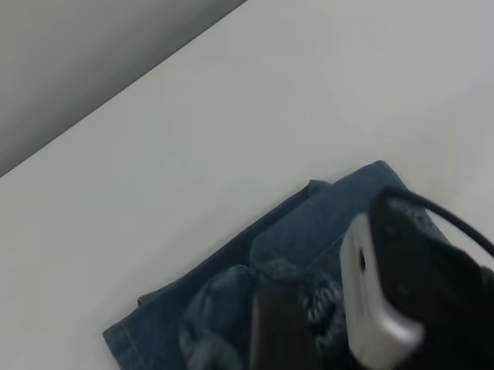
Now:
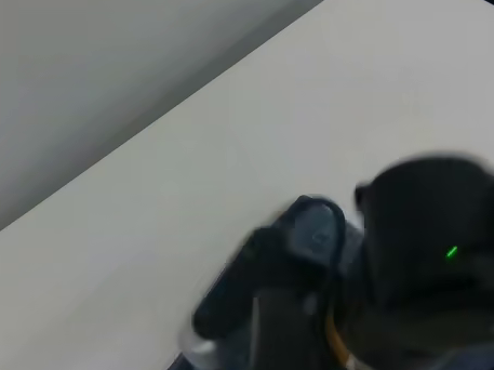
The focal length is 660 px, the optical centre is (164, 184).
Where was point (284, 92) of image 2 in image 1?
[325, 3]
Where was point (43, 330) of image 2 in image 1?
[51, 280]
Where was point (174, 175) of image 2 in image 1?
[197, 102]
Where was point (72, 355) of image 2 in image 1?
[85, 308]
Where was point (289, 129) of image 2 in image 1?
[331, 46]
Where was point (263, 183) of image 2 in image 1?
[301, 111]
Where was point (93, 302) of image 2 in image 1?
[107, 248]
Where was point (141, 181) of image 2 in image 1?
[159, 109]
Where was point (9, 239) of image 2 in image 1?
[10, 176]
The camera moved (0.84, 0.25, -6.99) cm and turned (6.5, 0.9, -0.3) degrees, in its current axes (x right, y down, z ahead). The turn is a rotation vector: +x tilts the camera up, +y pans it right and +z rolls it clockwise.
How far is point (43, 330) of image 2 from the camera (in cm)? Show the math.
Same point in image 1: (51, 280)
Lens distortion: small
Without the rotation = (51, 280) rotated by (-6.5, -0.9, 0.3) degrees = (37, 358)
Parallax in y = 358 - 330 = 28 px
Pixels from centre = 358 - 184 = 174 px
Depth = (focal length · move down - pixels from centre · move ahead) / parallax = (660 · 0.25 - 174 · (-6.99)) / 28 = (165 - (-1216.26)) / 28 = 1381.26 / 28 = 49.3 cm
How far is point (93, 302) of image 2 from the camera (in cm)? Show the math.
Same point in image 1: (107, 248)
Lens distortion: small
Without the rotation = (107, 248) rotated by (-6.5, -0.9, 0.3) degrees = (95, 325)
Parallax in y = 325 - 302 = 23 px
Pixels from centre = 325 - 184 = 141 px
Depth = (focal length · move down - pixels from centre · move ahead) / parallax = (660 · 0.25 - 141 · (-6.99)) / 23 = (165 - (-985.59)) / 23 = 1150.59 / 23 = 50.0 cm
